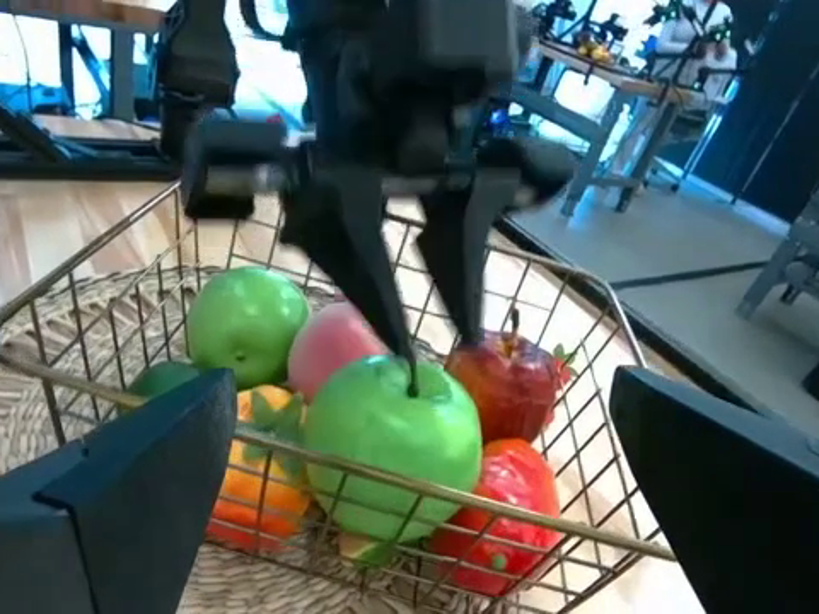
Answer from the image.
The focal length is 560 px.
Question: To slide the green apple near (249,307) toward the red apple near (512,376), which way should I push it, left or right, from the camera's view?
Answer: Right.

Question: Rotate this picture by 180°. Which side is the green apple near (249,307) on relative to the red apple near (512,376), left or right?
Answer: Right.

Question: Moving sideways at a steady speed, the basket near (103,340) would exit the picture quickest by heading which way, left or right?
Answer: Left.

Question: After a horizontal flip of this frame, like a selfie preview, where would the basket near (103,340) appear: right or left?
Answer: Right.

